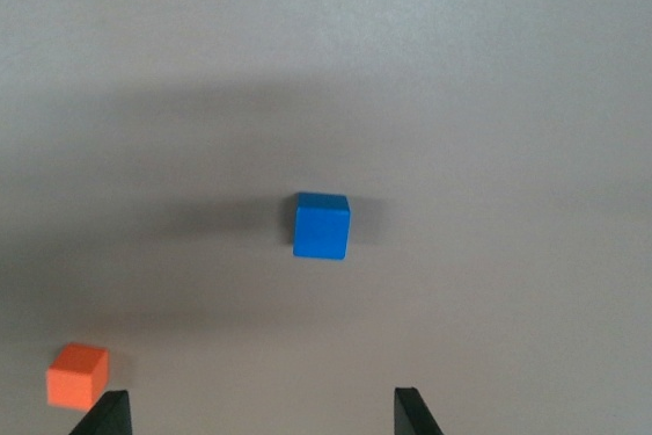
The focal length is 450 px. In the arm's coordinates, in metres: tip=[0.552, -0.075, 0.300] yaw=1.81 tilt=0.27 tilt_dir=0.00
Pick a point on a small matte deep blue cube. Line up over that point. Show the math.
Small matte deep blue cube: at (324, 214)
Spot straight below the gripper: (298, 179)
Offset right in the image ≈ 0.026 m
Offset up in the image ≈ -0.020 m
Image right, in the arm's axes = (cos(yaw), sin(yaw)) = (cos(1.81), sin(1.81)) = (-0.237, 0.972)
Image up, in the arm's axes = (-sin(yaw), cos(yaw)) = (-0.972, -0.237)
Move = offset right · image right + offset up · image up = 0.026 · (-0.237, 0.972) + (-0.020) · (-0.972, -0.237) = (0.013, 0.030) m
New position = tip + move = (0.552, -0.075) + (0.013, 0.030) = (0.565, -0.045) m
Distance to move = √(0.013² + 0.030²) = 0.033 m
Lined up already (within 0.02 m)? 0.033 ≥ 0.02, so no
